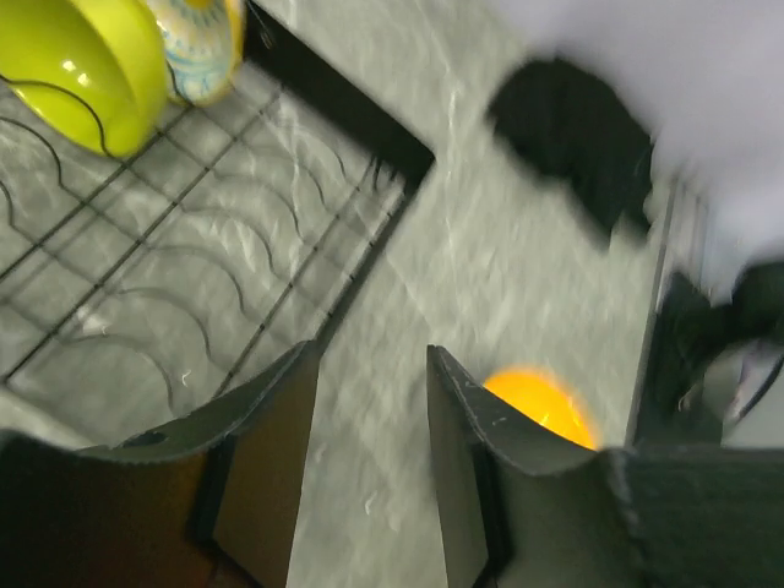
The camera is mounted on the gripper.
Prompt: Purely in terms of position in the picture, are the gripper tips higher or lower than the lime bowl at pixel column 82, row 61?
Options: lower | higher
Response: lower

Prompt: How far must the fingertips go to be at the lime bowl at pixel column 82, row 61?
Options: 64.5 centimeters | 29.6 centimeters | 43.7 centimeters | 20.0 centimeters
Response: 29.6 centimeters

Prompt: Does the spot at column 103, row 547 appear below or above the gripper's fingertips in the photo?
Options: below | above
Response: below

